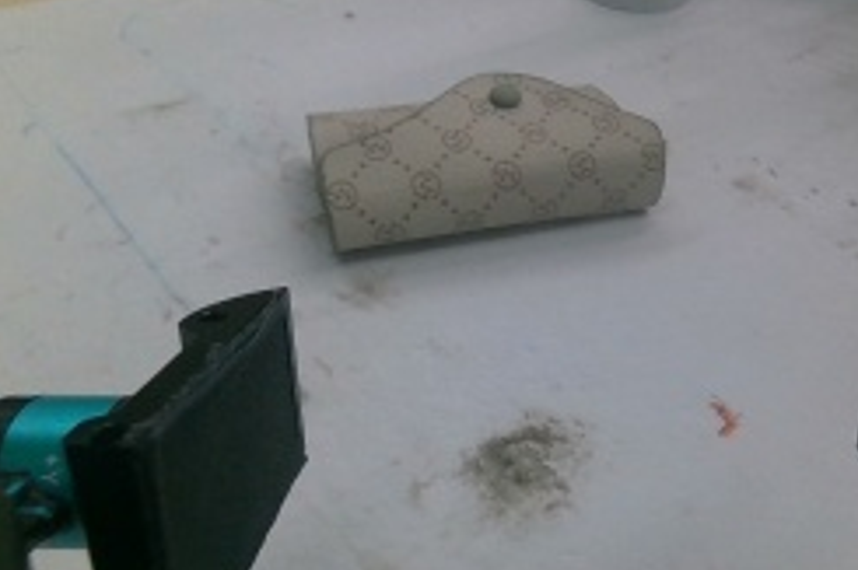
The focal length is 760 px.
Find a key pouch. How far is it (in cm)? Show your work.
Position in the image: (488, 159)
Edge pixels: (317, 177), (661, 129)
Apparent span = √((661 − 317)² + (177 − 129)²) = 347 px
Physical span ≈ 10.8 cm
Depth = focal length × physical span / apparent span = 760 × 10.8 / 347 = 23.7 cm
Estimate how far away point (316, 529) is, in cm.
16.8
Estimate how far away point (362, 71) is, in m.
0.32
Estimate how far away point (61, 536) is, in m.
0.07
